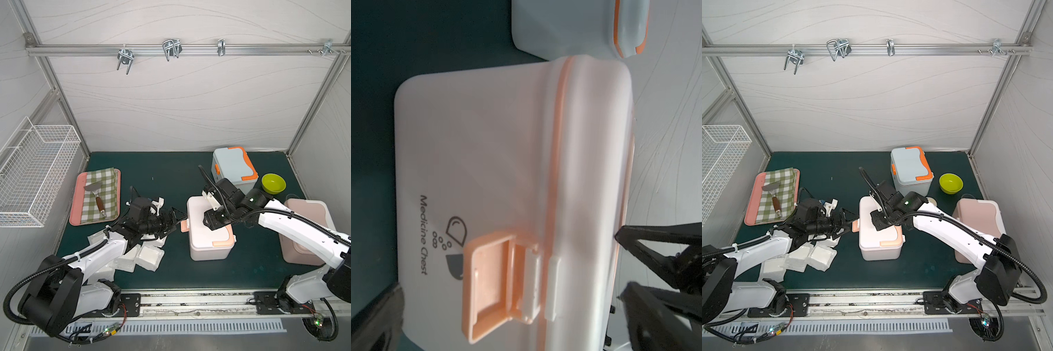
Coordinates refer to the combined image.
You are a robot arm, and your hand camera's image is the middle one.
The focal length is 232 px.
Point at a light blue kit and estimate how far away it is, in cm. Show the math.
Pixel: (572, 13)
Opposite edges: (511, 13), (648, 13)
Apparent size = 648 - 511 = 137 px
Physical size ≈ 15.0 cm
Distance = focal length × physical size / apparent size = 232 × 15.0 / 137 = 25.4 cm
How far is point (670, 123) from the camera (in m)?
0.612
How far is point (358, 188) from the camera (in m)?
0.152
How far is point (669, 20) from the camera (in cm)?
60.2
